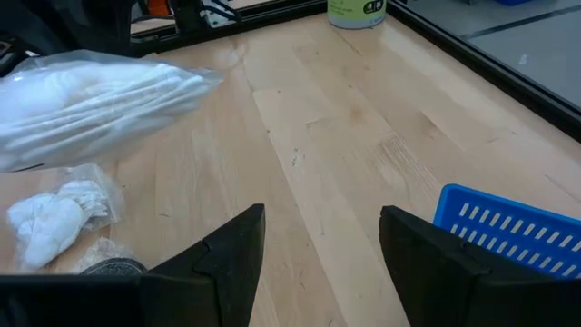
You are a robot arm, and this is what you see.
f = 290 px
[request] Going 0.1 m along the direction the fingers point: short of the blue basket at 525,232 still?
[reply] no
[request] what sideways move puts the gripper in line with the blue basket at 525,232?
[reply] It comes to 0.16 m to the right.
